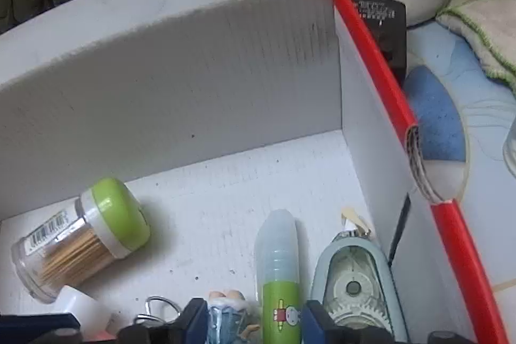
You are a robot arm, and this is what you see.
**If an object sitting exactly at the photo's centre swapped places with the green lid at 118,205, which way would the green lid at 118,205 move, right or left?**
Right.

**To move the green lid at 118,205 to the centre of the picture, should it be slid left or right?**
Right.

